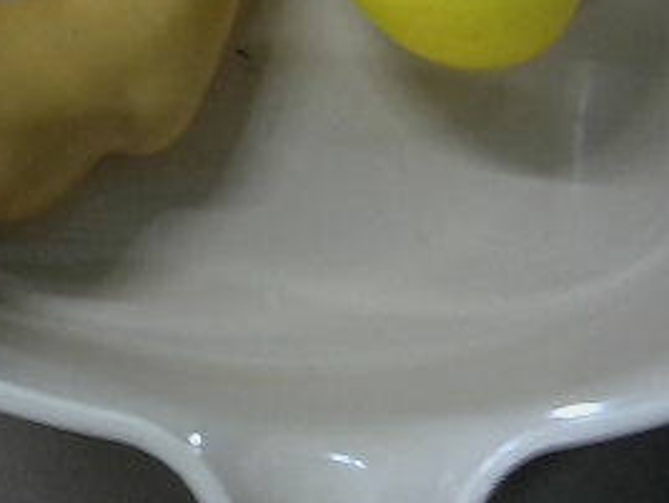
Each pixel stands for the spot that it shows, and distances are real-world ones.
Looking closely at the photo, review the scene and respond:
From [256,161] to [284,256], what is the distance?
0.018 metres

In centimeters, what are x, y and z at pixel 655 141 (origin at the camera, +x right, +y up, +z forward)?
(6.0, 2.1, 22.5)

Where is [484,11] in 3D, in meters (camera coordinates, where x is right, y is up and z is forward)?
(0.024, 0.038, 0.186)

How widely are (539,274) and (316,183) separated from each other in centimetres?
4.4

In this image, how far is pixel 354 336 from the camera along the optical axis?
207 millimetres

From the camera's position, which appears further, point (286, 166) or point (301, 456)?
point (286, 166)

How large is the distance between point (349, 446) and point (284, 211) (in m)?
0.053

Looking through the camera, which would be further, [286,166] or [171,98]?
[286,166]

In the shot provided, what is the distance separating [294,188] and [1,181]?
0.055 meters

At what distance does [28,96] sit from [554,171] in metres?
0.099

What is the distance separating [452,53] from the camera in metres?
0.193

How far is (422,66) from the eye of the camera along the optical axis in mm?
217

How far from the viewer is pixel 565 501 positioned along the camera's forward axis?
22.0cm

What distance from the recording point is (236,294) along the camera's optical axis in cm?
20.6

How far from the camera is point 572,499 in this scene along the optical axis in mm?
220

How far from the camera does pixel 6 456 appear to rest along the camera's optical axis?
20.3cm

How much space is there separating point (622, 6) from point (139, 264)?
10.5 centimetres

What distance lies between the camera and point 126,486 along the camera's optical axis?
0.676 ft

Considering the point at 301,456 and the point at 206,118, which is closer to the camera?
the point at 301,456

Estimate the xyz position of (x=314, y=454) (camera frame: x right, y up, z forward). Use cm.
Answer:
(-0.3, -2.9, 16.9)

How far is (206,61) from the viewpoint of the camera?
190 millimetres
